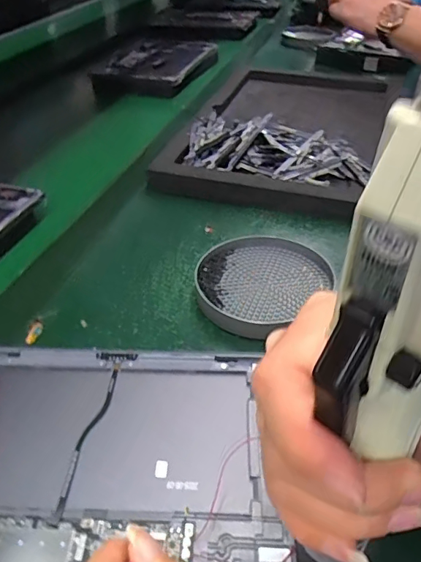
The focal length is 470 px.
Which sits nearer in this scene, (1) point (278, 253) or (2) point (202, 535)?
(2) point (202, 535)

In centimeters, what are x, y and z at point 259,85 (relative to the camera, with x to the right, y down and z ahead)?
(8.0, -32.3, 78.0)

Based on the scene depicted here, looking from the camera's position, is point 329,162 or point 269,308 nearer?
point 269,308

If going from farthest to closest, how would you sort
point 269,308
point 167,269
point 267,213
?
1. point 267,213
2. point 167,269
3. point 269,308

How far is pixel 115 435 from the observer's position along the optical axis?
10.75 inches

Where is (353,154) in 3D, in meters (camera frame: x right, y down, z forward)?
(0.170, -0.151, 0.559)

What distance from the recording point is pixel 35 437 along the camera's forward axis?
269mm

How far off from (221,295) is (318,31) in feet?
2.796

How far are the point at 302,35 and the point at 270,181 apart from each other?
2.218 feet

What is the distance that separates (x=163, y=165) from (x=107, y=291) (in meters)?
0.188

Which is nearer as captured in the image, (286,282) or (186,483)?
(186,483)

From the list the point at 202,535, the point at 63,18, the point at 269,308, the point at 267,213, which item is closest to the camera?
the point at 202,535

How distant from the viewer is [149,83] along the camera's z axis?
0.788 meters

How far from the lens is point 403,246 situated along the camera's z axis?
0.329ft

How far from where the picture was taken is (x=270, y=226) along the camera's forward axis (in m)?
0.483

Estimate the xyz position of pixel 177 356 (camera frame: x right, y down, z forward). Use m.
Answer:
(-0.022, 0.050, 0.312)

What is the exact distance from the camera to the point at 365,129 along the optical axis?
2.162 ft

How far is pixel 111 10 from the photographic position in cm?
161.0

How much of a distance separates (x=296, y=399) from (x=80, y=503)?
0.162 metres

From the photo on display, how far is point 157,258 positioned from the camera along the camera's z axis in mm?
443

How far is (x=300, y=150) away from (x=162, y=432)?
37.7 cm

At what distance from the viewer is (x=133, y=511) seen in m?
0.236

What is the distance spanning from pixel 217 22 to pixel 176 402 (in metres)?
1.102
